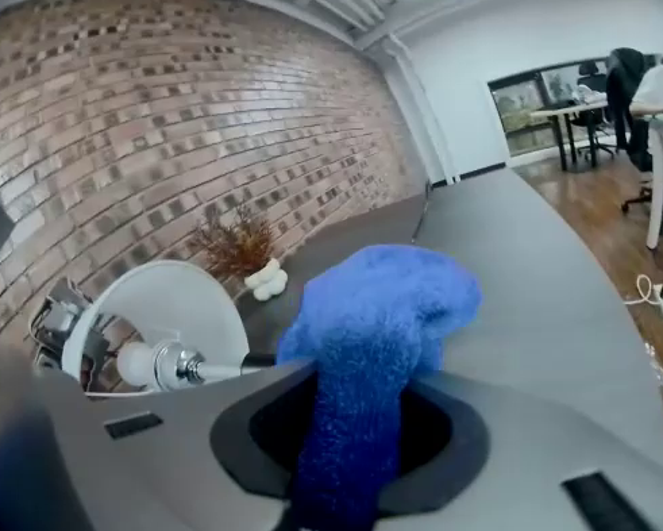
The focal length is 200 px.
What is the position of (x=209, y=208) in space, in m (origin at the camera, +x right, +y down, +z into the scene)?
(-0.406, -0.185, 0.613)

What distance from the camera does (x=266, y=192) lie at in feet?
2.57

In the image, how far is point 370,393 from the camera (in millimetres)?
78

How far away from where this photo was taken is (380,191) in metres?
1.56

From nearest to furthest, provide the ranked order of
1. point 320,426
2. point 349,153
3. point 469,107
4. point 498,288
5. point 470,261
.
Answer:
point 320,426 < point 498,288 < point 470,261 < point 349,153 < point 469,107

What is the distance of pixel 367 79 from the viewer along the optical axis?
1879mm

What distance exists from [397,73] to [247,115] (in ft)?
10.15

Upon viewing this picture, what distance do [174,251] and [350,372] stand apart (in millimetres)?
650

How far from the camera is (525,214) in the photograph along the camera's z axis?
26.2 centimetres

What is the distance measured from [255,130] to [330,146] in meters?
0.52

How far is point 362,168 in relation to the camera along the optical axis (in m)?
1.40

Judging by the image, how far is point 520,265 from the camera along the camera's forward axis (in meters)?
0.20

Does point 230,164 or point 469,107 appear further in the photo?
point 469,107

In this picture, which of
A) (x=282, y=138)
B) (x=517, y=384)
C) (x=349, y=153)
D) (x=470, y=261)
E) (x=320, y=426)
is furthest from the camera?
(x=349, y=153)

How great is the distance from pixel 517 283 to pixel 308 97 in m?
1.42

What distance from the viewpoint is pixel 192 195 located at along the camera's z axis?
0.57m

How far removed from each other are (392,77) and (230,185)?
3.39 metres

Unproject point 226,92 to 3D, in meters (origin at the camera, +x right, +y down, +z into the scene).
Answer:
(-0.463, -0.726, 0.654)

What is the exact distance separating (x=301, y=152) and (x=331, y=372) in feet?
3.56

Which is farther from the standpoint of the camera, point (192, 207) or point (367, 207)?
point (367, 207)

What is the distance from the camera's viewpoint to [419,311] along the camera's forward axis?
0.09 metres

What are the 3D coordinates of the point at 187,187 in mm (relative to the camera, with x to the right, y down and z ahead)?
(-468, -246, 558)

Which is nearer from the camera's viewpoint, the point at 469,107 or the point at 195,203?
the point at 195,203
